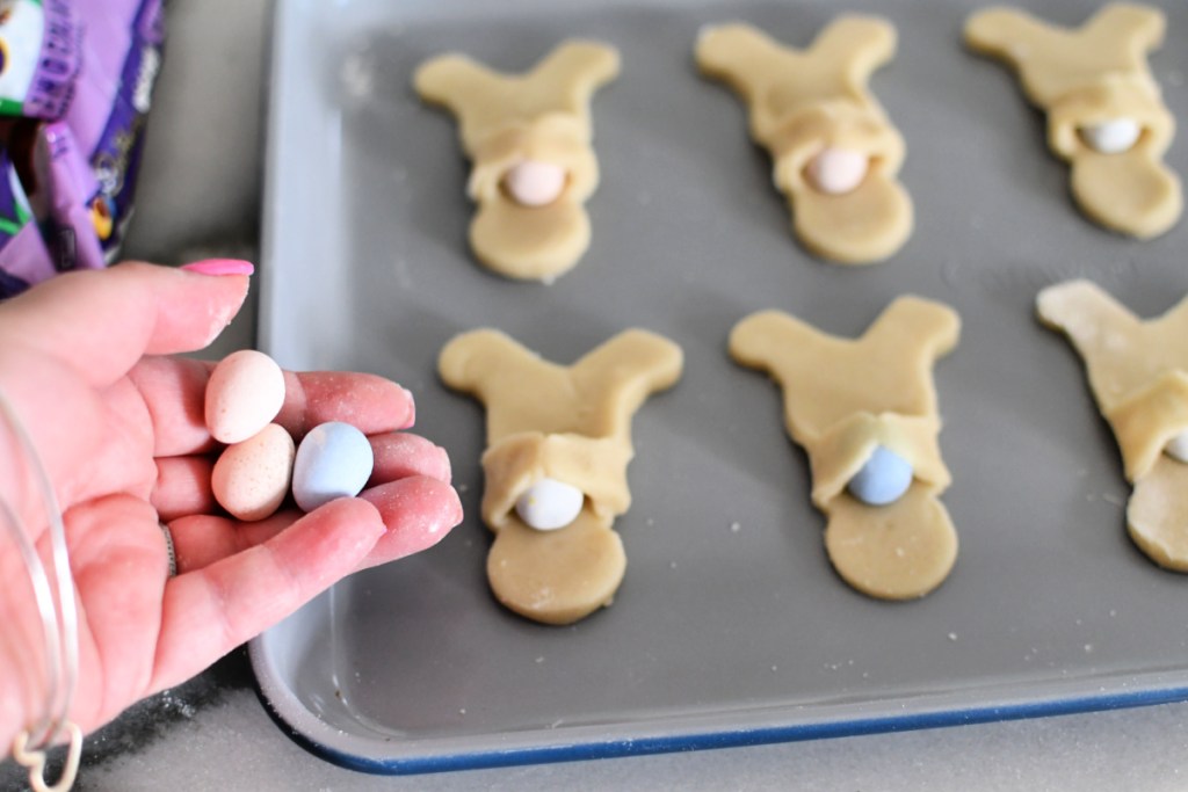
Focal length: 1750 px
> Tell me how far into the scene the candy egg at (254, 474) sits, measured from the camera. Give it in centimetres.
37.4 centimetres
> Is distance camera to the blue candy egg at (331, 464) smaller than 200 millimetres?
no
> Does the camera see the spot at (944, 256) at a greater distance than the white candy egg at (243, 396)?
yes
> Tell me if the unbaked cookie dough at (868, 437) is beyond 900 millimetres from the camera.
no
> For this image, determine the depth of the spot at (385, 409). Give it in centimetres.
39.5 centimetres
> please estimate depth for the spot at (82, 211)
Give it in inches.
16.4 inches
